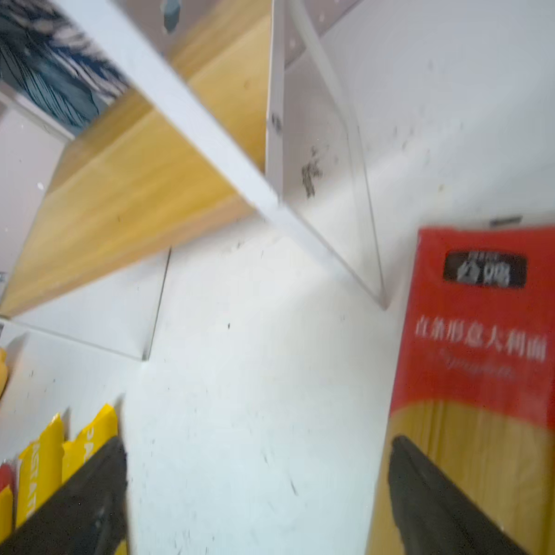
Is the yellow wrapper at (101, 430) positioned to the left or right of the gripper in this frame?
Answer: Left, I think.
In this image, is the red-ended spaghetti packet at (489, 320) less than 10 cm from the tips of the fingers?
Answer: No.
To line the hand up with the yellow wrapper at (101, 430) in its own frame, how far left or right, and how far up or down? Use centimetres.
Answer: Go 17.6 cm to the left and 22.2 cm down.
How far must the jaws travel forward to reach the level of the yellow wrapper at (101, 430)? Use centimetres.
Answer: Approx. 18.0 cm.
